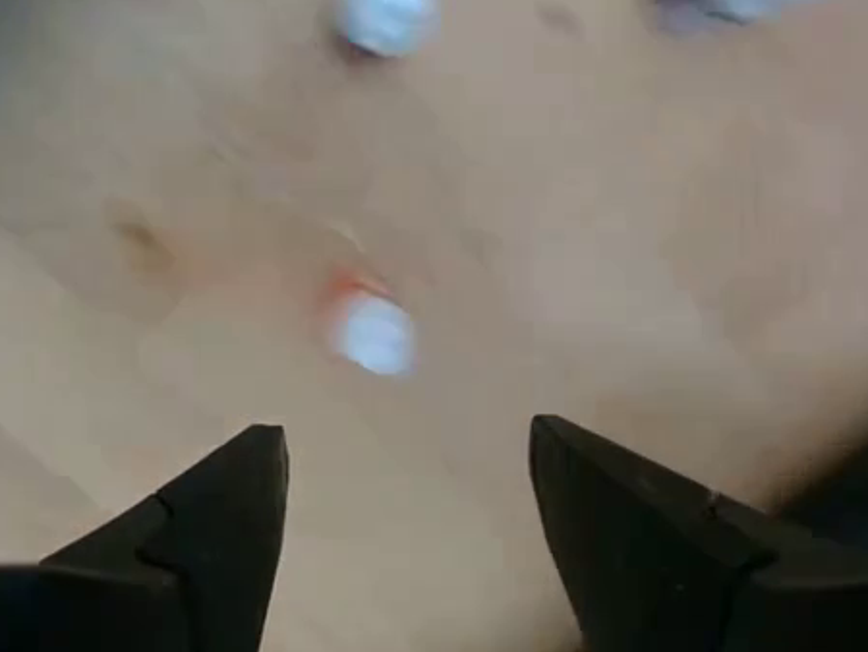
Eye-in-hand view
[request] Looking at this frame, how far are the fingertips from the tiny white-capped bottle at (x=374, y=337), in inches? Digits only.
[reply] 3.3
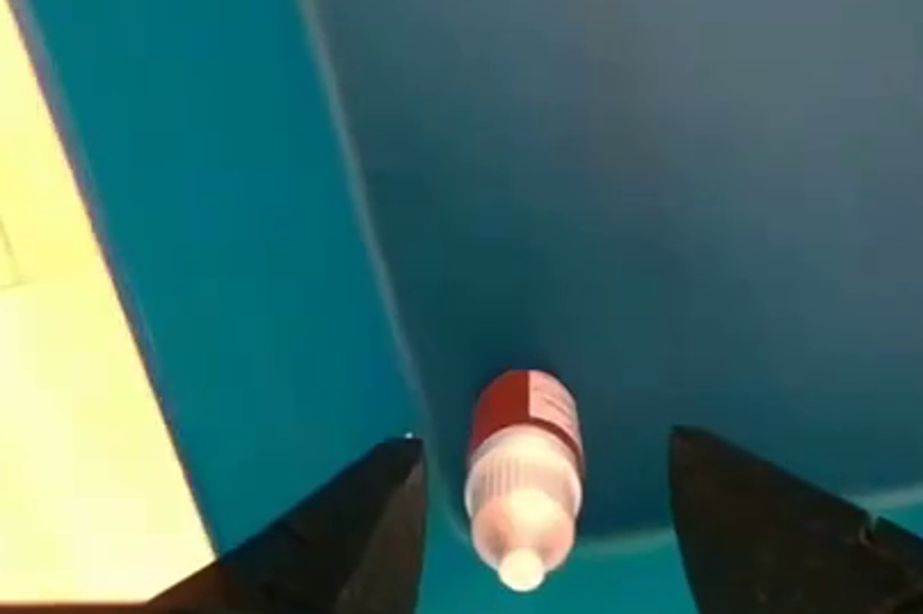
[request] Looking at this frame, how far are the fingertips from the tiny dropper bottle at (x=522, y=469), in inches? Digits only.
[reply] 0.2
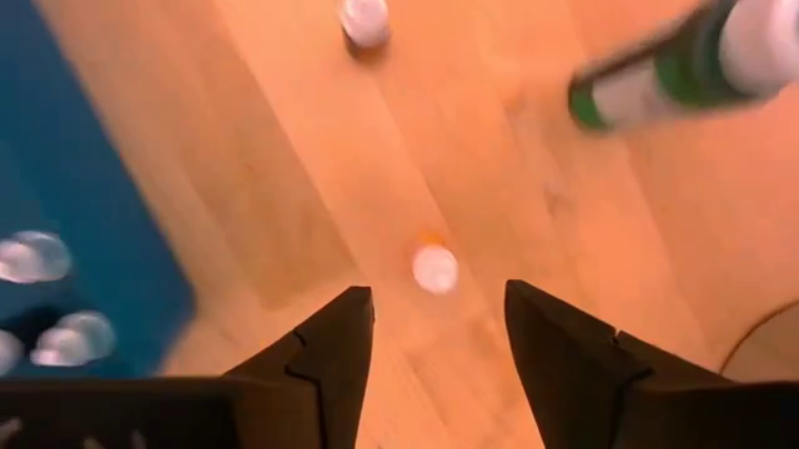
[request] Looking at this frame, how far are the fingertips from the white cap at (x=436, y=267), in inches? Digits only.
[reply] 1.5
